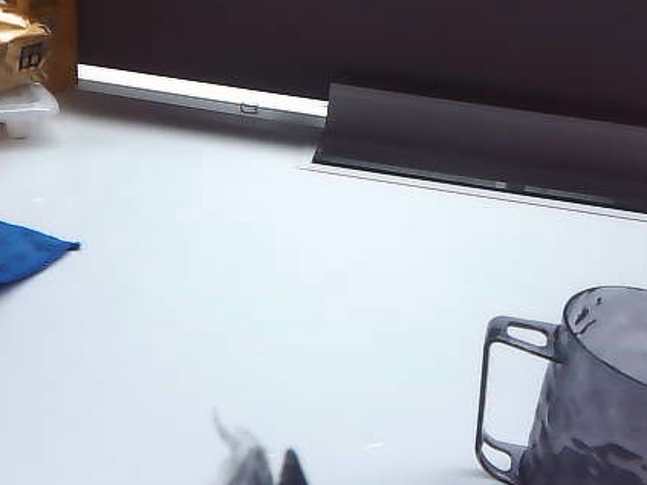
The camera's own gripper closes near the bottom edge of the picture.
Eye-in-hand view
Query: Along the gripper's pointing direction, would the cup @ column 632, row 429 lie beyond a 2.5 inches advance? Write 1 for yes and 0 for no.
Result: 1
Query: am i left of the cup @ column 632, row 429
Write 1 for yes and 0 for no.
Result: 1
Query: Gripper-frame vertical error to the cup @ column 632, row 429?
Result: 4.7 inches down
